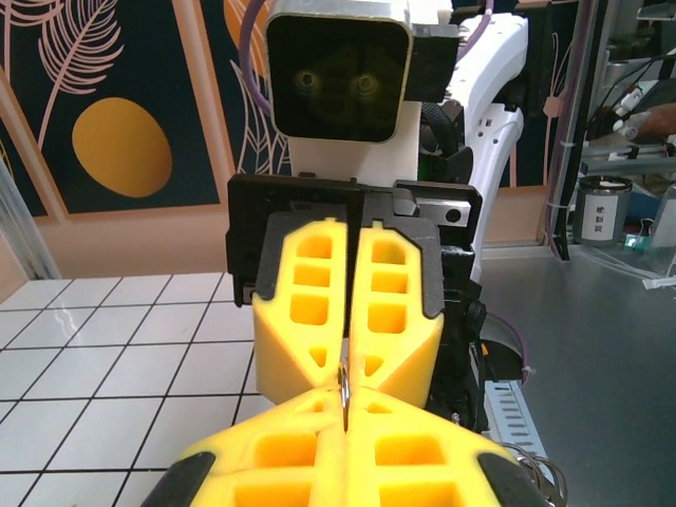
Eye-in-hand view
In the real scene, the spot at pixel <624, 389> and the spot at pixel <273, 42> are separated by 55.5 cm, point to point.
From the viewpoint of this photo, the spot at pixel <314, 374> is 10.2 cm away.
Seen from the camera, of the spot at pixel <624, 389> and the spot at pixel <273, 42> the further one is the spot at pixel <624, 389>.
In the depth comparison of the spot at pixel <651, 286> and the spot at pixel <72, 432>, the closer one is the spot at pixel <72, 432>.
The photo places the spot at pixel <381, 164> at a depth of 16.7 cm.
